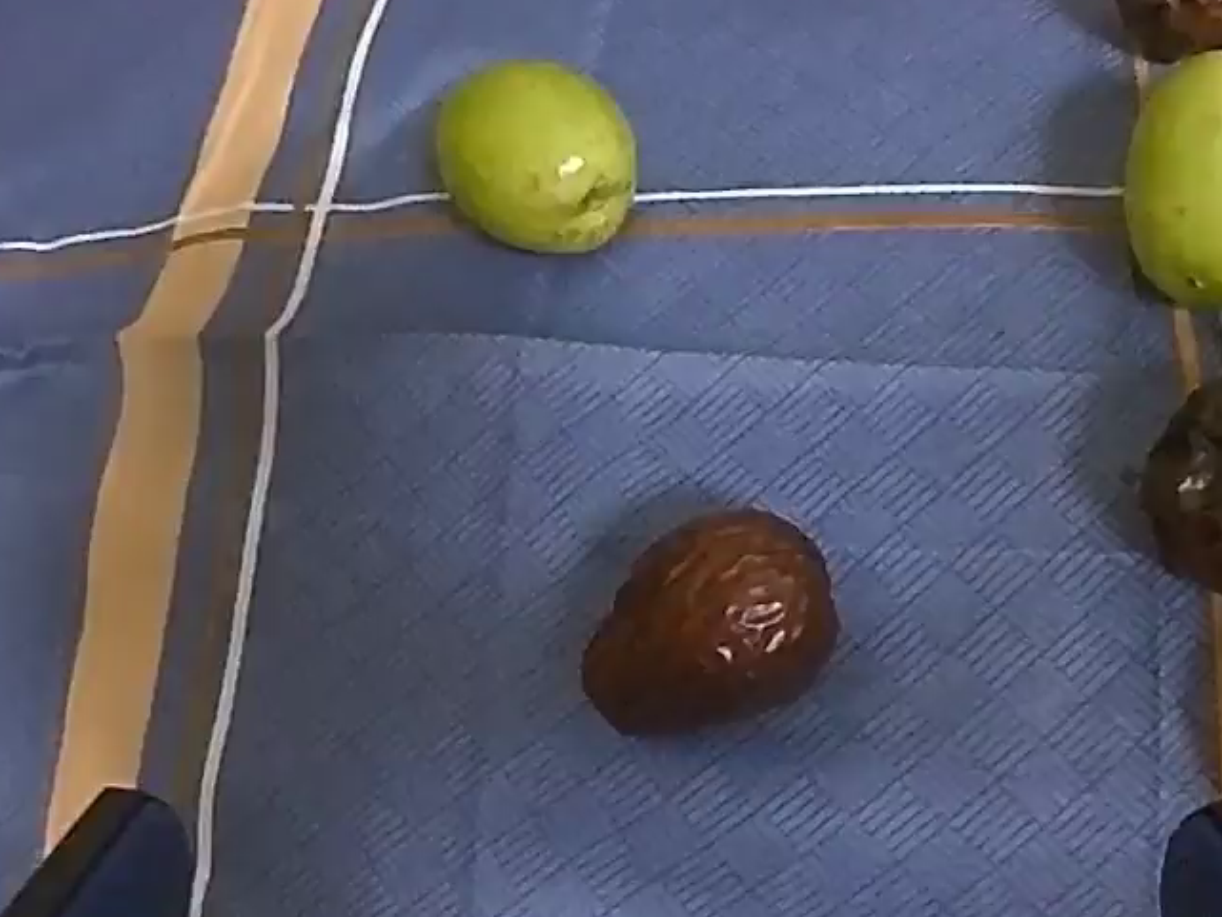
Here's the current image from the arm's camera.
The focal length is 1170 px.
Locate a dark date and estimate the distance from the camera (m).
(710,622), 0.18 metres
